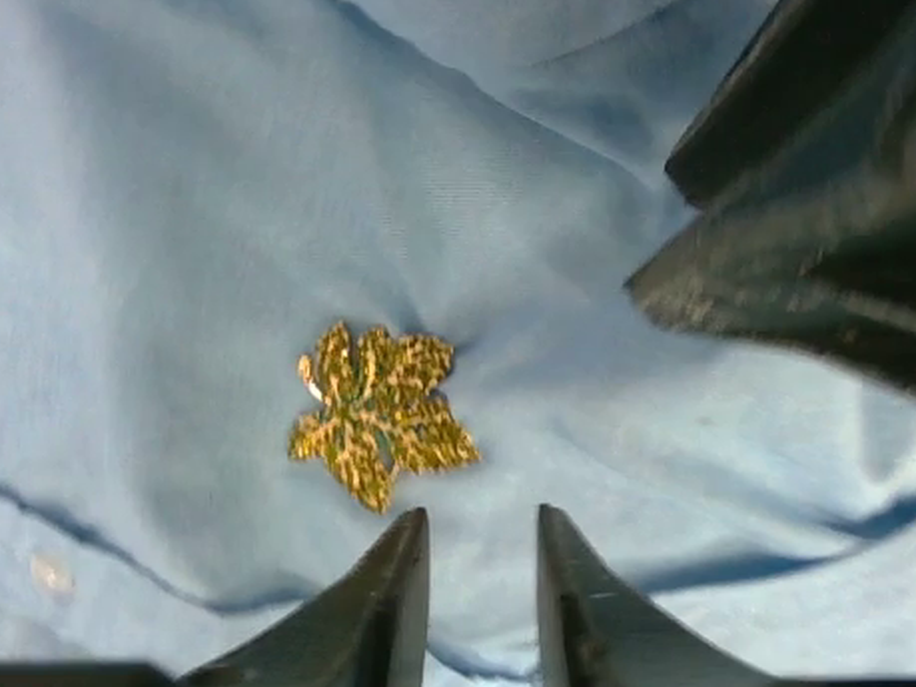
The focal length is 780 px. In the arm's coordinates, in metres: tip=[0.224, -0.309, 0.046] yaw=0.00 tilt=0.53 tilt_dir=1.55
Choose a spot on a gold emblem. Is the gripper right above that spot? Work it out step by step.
Gold emblem: pixel (378, 420)
Where the gripper would land: (481, 461)
Gap right in the image ≈ -0.024 m
Gap up in the image ≈ 0.010 m
Image right, in the arm's axes = (cos(yaw), sin(yaw)) = (cos(0.00), sin(0.00)) = (1.000, 0.000)
Image up, in the arm's axes = (-sin(yaw), cos(yaw)) = (0.000, 1.000)
Move = gap right · image right + gap up · image up = -0.024 · (1.000, 0.000) + 0.010 · (0.000, 1.000) = (-0.024, 0.010) m
Target = tip + move = (0.224, -0.309) + (-0.024, 0.010) = (0.200, -0.299) m
Distance to move = √((-0.024)² + 0.010²) = 0.026 m
Lined up (within 0.02 m)? 0.026 ≥ 0.02, so no
